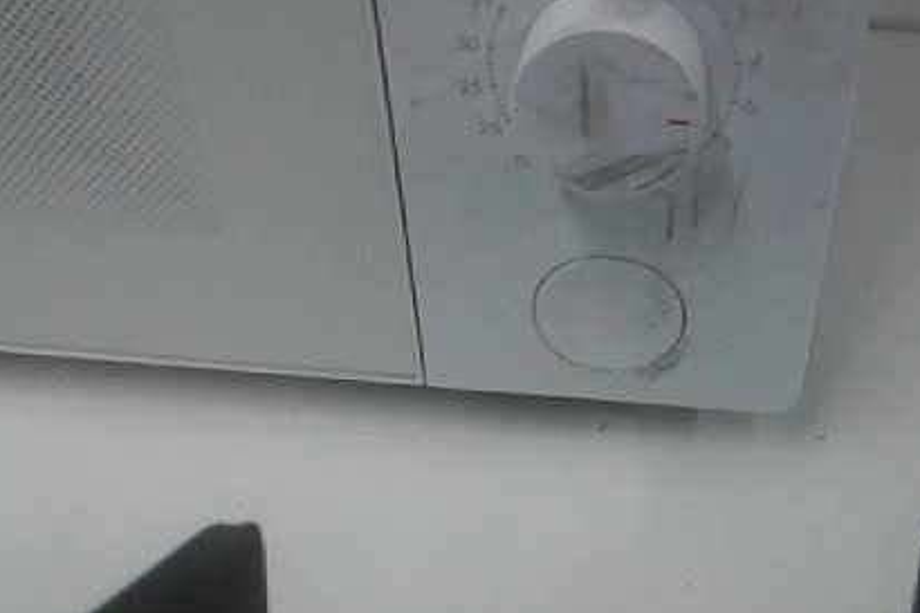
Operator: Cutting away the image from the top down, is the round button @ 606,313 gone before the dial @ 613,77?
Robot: no
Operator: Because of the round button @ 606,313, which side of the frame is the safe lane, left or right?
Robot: left
